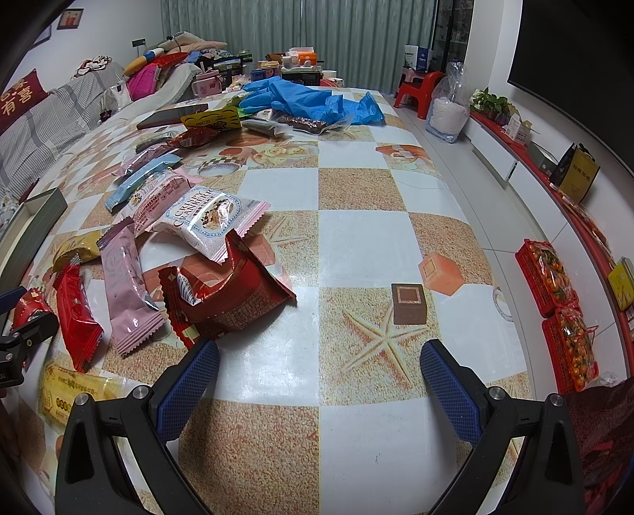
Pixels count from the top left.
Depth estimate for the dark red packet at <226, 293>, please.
Maybe 9.7 cm.
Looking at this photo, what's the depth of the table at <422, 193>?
About 18.5 cm from the camera.
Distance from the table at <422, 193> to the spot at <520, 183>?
It comes to 148.6 cm.
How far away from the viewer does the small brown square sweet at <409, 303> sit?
Roughly 12.6 cm.
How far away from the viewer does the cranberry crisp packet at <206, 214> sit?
Close to 14.1 cm.
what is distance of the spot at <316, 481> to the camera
It's 7.5 cm away.
